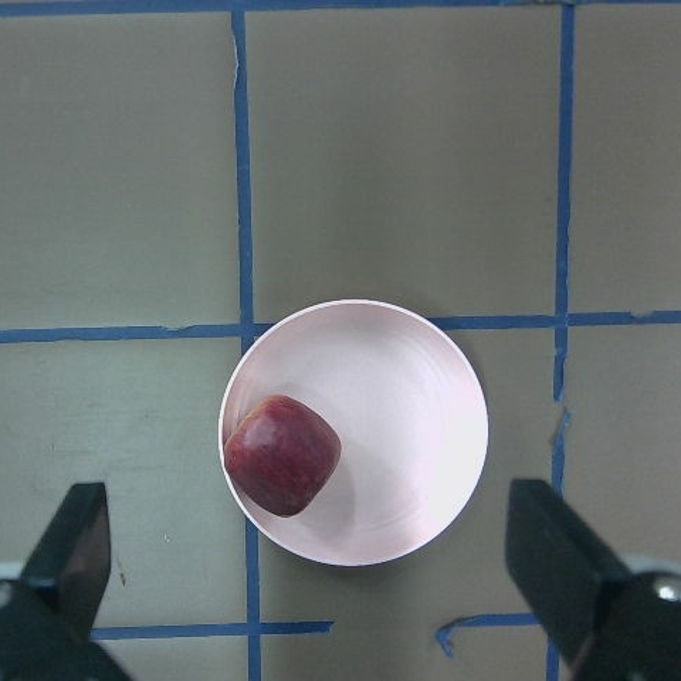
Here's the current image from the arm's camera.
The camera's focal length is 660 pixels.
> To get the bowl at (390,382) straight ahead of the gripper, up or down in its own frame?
down
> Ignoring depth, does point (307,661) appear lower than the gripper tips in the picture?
yes
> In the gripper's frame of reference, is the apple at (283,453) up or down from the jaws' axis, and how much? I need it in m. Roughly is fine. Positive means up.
-0.09
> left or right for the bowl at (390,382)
right
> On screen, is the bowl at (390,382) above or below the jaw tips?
above
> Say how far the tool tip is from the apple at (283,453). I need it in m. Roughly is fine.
0.28
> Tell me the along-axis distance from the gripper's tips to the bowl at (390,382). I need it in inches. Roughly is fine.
13
